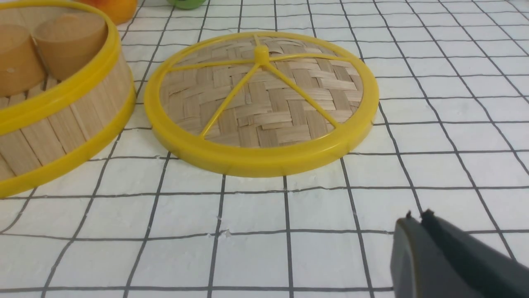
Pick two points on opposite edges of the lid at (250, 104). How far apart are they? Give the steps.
Actual size ≈ 21.6 cm
Opposite edges: (144, 104), (378, 104)
Size in pixels = 378 - 144 = 234 px
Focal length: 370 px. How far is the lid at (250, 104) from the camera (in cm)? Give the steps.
Depth = focal length × actual size / size in pixels = 370 × 21.6 / 234 = 34.2 cm
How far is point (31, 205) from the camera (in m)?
0.289
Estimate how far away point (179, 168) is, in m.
0.313
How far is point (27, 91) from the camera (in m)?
0.348
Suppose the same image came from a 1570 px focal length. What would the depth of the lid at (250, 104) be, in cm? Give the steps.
Depth = focal length × actual size / size in pixels = 1570 × 21.6 / 234 = 144.9 cm
